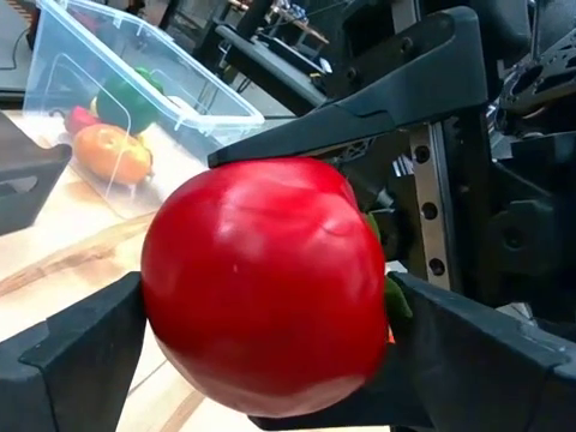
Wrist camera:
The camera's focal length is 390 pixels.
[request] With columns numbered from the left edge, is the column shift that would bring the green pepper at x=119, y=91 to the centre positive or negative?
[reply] positive
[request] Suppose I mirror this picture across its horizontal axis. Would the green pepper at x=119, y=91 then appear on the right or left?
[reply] left
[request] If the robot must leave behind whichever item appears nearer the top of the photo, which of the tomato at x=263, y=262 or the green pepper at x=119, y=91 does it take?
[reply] the tomato
